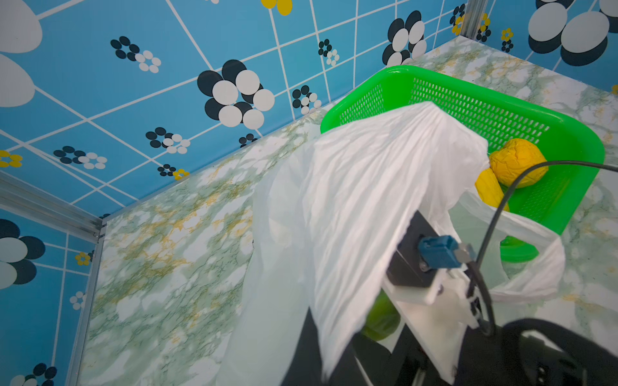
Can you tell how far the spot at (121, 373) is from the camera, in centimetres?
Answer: Close to 33.9 centimetres.
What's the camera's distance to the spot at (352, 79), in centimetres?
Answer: Roughly 63.4 centimetres from the viewpoint.
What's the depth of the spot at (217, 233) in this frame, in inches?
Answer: Roughly 17.5 inches from the viewpoint.
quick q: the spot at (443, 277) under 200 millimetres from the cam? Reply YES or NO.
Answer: YES
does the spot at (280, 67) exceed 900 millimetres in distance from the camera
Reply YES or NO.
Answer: NO
